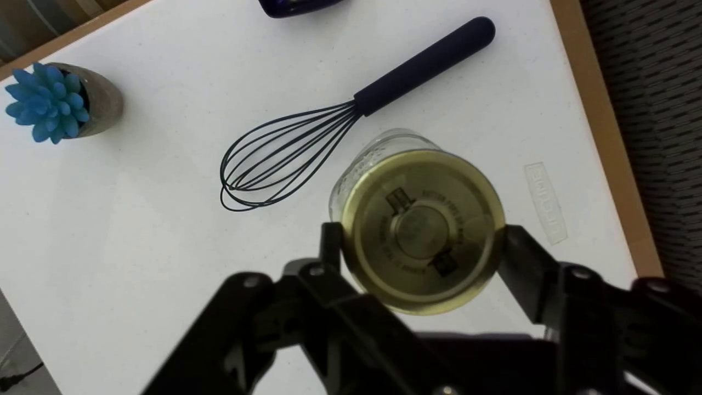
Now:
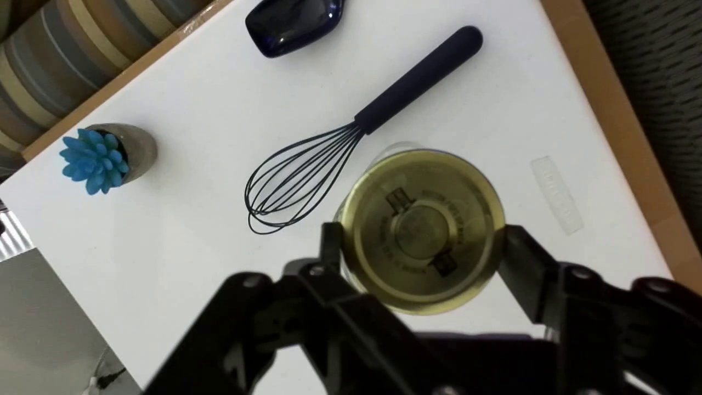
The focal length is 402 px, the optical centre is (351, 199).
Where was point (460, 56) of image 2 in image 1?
[470, 47]
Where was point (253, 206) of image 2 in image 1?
[228, 180]
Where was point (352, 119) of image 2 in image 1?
[350, 98]
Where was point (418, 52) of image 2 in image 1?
[427, 39]
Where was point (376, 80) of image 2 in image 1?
[380, 61]
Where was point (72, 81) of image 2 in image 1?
[28, 20]
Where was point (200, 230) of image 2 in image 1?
[161, 202]
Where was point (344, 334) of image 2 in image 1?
on the gripper
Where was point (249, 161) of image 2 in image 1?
[227, 131]
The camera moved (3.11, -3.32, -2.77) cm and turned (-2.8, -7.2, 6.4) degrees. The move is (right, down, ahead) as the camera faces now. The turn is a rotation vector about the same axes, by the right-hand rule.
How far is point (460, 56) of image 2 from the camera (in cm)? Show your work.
Match in image 1: (470, 47)
Lens distortion: small
Corrected for the turn = (470, 47) rotated by (2.8, 7.2, -6.4) degrees = (510, 0)
Parallax in y = 0 - 56 = -56 px
Pixels from centre = 0 - 199 = -199 px
Depth = (focal length * move down - pixels from centre * move ahead) / parallax = (402 * (-3.32) - (-199) * (-2.77)) / (-56) = (-1334.64 - 551.23) / (-56) = -1885.87 / (-56) = 33.7 cm
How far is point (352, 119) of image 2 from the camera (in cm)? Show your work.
Match in image 1: (350, 98)
Lens distortion: small
Corrected for the turn = (350, 98) rotated by (2.8, 7.2, -6.4) degrees = (388, 74)
Parallax in y = 74 - 119 = -45 px
Pixels from centre = 74 - 199 = -125 px
Depth = (focal length * move down - pixels from centre * move ahead) / parallax = (402 * (-3.32) - (-125) * (-2.77)) / (-45) = (-1334.64 - 346.25) / (-45) = -1680.89 / (-45) = 37.4 cm
